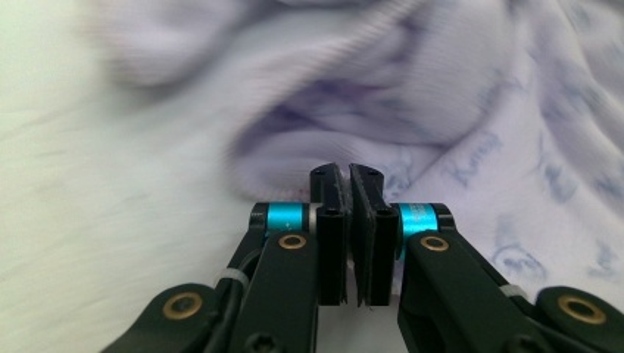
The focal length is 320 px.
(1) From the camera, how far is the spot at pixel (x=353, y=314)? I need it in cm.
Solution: 8.6
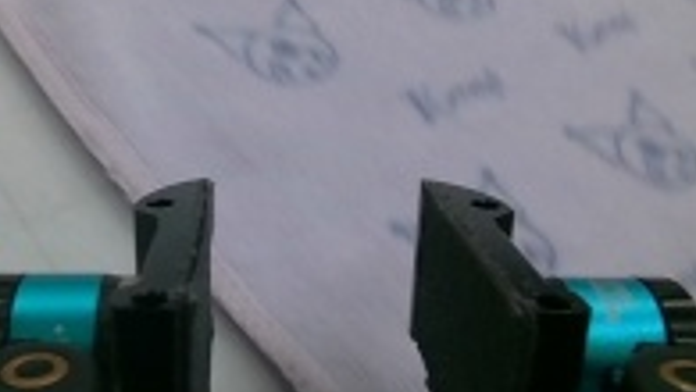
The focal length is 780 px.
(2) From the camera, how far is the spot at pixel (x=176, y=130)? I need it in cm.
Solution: 13.2
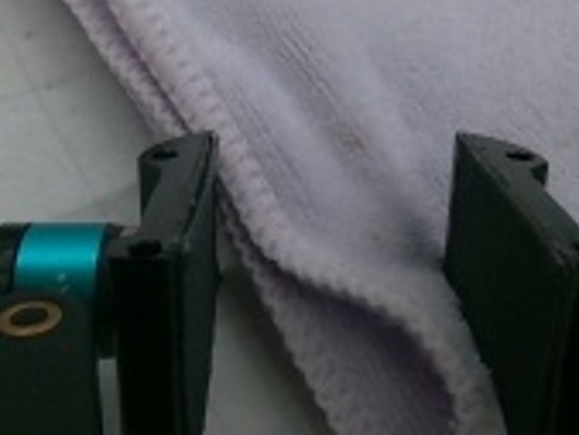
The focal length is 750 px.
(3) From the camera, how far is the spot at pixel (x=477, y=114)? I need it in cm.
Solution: 12.6
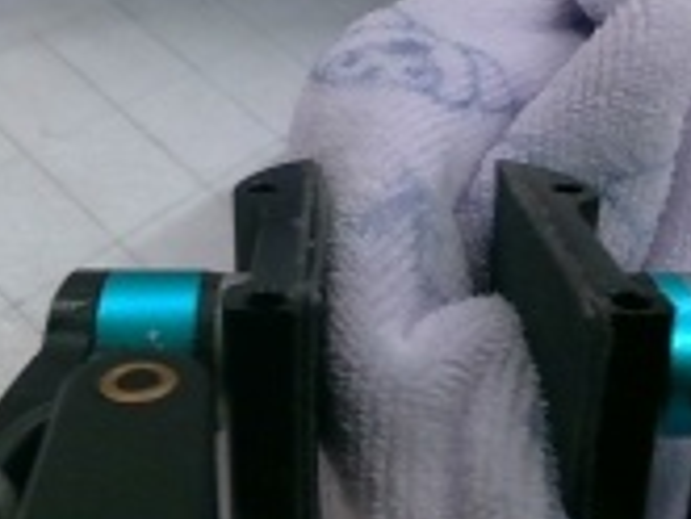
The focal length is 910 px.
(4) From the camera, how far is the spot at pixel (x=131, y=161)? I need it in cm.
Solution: 15.7
